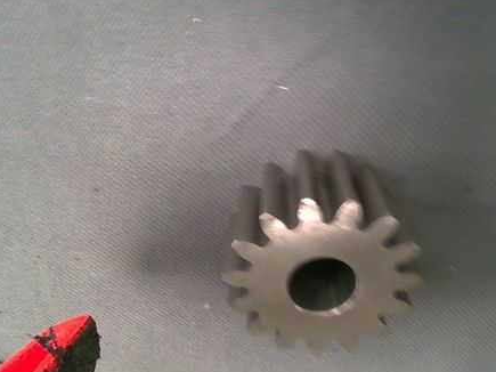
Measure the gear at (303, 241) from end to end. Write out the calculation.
Real size ≈ 4.4 cm
Edges: (263, 172), (358, 333)
Apparent size = sqrt((358 - 263)^2 + (333 - 172)^2) = 187 px
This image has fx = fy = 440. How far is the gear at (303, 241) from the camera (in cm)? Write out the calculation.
Depth = focal length * real size / apparent size = 440 * 4.4 / 187 = 10.4 cm
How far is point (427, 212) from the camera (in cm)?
11.4
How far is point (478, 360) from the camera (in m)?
0.141
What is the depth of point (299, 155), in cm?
10.6
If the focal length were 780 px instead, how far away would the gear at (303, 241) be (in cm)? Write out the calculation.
Depth = focal length * real size / apparent size = 780 * 4.4 / 187 = 18.4 cm
